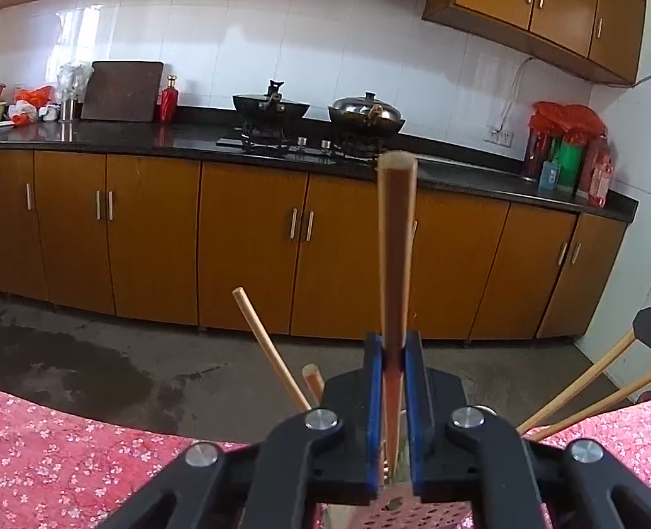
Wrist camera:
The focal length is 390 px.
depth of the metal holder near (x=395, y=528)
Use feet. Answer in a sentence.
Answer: The metal holder near (x=395, y=528) is at a depth of 0.9 ft.
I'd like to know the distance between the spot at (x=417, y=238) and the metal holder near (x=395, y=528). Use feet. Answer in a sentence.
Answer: The vector from the spot at (x=417, y=238) to the metal holder near (x=395, y=528) has a length of 4.1 ft.
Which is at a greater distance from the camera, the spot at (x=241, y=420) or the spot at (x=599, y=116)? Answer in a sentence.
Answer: Given the spot at (x=241, y=420) and the spot at (x=599, y=116), the farther one from the lens is the spot at (x=599, y=116).
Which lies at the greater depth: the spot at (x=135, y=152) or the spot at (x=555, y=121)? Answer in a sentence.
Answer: Seen from the camera, of the spot at (x=135, y=152) and the spot at (x=555, y=121) the further one is the spot at (x=555, y=121).
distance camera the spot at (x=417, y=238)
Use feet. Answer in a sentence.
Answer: The spot at (x=417, y=238) lies at roughly 4.7 ft from the camera.
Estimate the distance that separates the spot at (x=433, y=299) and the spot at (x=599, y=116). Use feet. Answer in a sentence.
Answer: The spot at (x=599, y=116) lies at a distance from the spot at (x=433, y=299) of about 4.9 ft.
